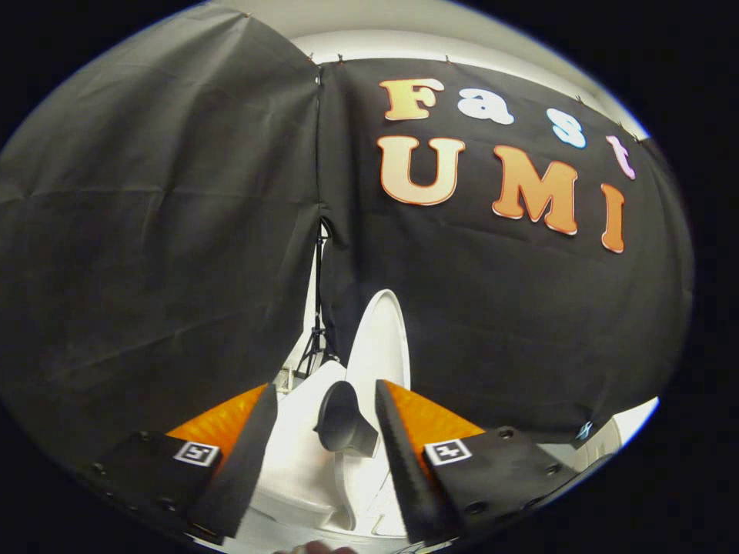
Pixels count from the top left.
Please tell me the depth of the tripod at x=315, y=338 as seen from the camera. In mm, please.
The range from the camera to the tripod at x=315, y=338 is 1365 mm.
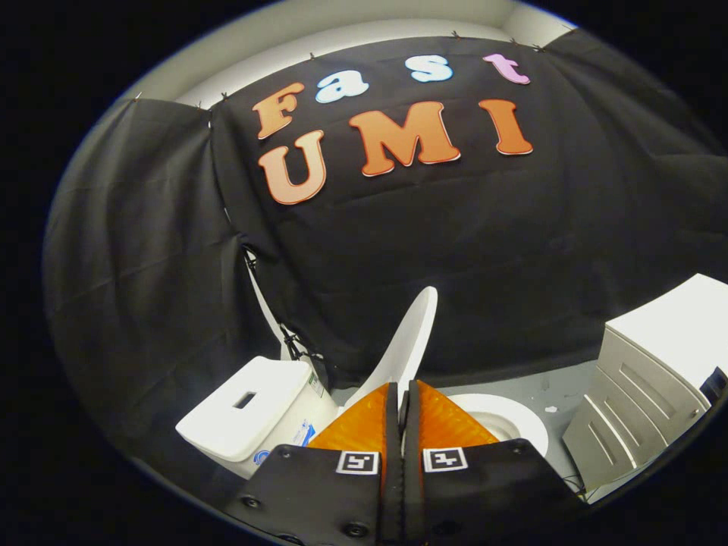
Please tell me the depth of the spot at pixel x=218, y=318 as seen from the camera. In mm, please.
The range from the camera to the spot at pixel x=218, y=318 is 1012 mm.
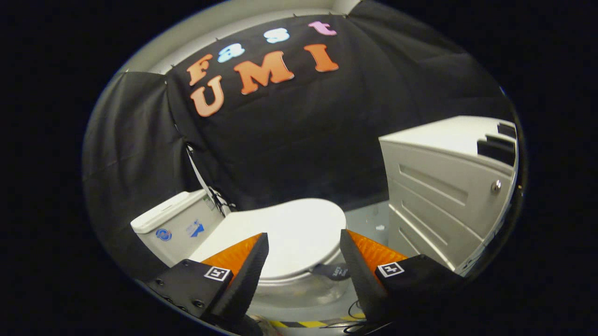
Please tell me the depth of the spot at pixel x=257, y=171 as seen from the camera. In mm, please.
The range from the camera to the spot at pixel x=257, y=171 is 1251 mm.
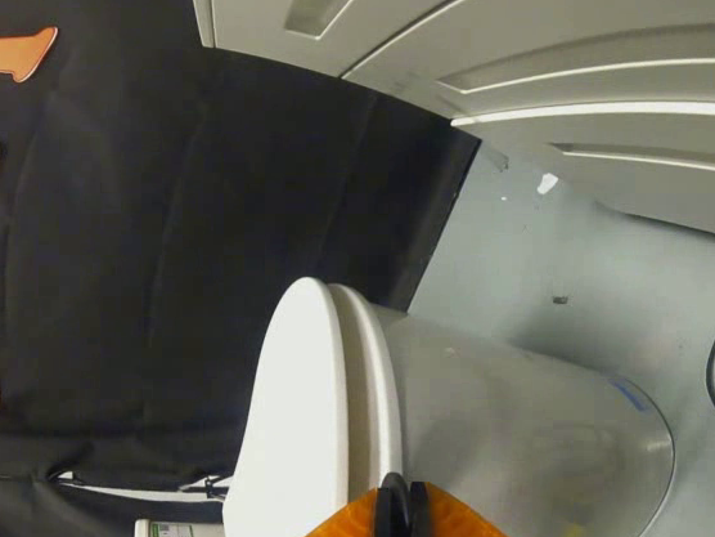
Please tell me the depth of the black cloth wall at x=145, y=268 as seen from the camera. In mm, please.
The range from the camera to the black cloth wall at x=145, y=268 is 824 mm.
